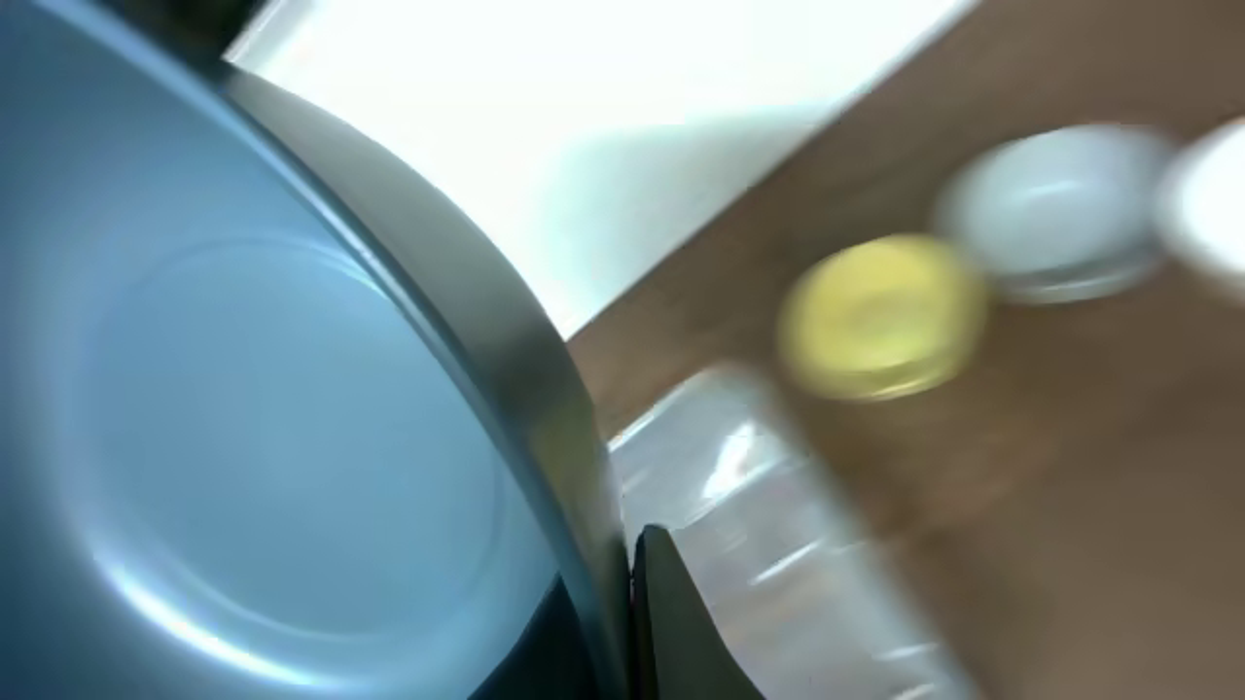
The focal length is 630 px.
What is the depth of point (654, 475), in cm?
54.3
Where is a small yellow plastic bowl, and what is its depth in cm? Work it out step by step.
Position in the image: (884, 312)
Edges: (780, 349), (982, 291)
Apparent span = √((982 - 780)² + (349 - 291)²) = 210 px
Actual span ≈ 15.0 cm
Distance from the camera = focal length · actual span / apparent span = 630 · 15.0 / 210 = 45.0 cm
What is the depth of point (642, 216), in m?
0.563
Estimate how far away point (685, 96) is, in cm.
49.7
